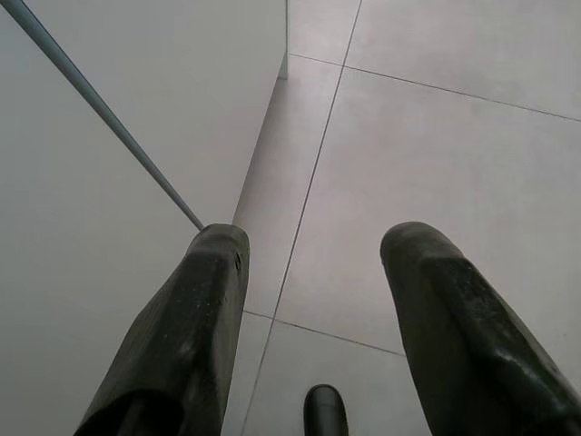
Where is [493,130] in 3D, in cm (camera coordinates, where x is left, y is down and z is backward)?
(-43.3, -19.1, -79.6)

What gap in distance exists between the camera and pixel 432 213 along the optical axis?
2.396 feet

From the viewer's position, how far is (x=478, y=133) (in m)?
0.791

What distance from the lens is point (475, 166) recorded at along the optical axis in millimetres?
765

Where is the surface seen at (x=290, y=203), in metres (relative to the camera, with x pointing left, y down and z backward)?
(0.002, -0.030, -0.734)

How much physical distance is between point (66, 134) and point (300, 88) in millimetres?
660

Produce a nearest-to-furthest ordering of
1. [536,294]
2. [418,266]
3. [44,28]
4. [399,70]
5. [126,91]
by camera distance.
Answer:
[418,266] → [44,28] → [126,91] → [536,294] → [399,70]

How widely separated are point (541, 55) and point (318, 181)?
0.613 meters

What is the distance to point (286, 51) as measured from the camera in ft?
2.435

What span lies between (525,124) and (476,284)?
90.1 cm

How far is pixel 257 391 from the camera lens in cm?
63.6

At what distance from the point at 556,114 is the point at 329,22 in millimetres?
548

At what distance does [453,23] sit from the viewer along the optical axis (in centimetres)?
86.9

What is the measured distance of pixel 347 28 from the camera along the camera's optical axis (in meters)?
0.856

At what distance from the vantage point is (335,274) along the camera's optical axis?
696 mm

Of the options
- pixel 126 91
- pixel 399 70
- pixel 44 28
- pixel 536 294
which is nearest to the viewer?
pixel 44 28

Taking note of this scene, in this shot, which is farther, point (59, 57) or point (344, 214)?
point (344, 214)

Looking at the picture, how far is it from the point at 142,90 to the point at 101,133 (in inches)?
2.07

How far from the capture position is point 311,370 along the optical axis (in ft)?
2.126

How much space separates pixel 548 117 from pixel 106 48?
903mm

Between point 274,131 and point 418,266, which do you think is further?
point 274,131

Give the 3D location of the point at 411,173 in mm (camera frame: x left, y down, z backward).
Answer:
(-244, -94, -757)

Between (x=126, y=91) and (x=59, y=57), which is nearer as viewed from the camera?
(x=59, y=57)
